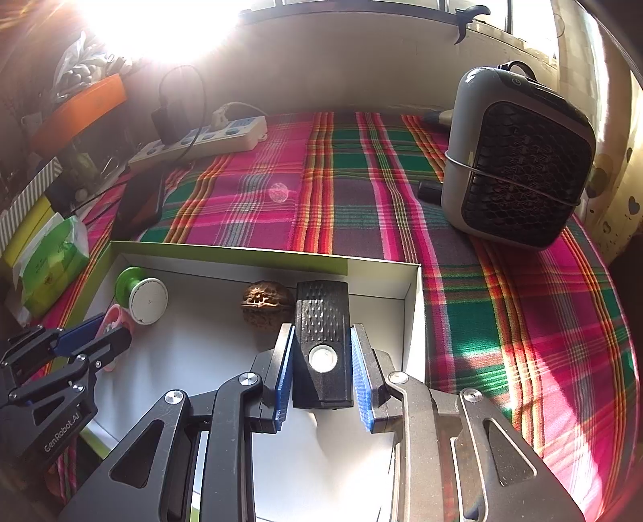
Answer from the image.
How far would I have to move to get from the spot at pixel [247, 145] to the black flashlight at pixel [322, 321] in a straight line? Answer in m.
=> The distance from the spot at pixel [247, 145] to the black flashlight at pixel [322, 321] is 0.271 metres.
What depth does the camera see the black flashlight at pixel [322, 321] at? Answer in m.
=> In camera coordinates, the black flashlight at pixel [322, 321] has a depth of 0.119 metres.
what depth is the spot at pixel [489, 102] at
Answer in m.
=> From the look of it, the spot at pixel [489, 102] is 0.092 metres from the camera.
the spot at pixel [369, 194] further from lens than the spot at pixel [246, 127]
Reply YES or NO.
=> NO
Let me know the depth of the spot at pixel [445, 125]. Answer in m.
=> Along the camera's viewing axis, the spot at pixel [445, 125] is 0.287 metres out.
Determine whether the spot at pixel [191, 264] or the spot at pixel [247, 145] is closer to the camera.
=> Of the spot at pixel [191, 264] and the spot at pixel [247, 145], nearest the camera position is the spot at pixel [191, 264].
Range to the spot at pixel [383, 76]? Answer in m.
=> The camera sees the spot at pixel [383, 76] at a depth of 0.321 metres.
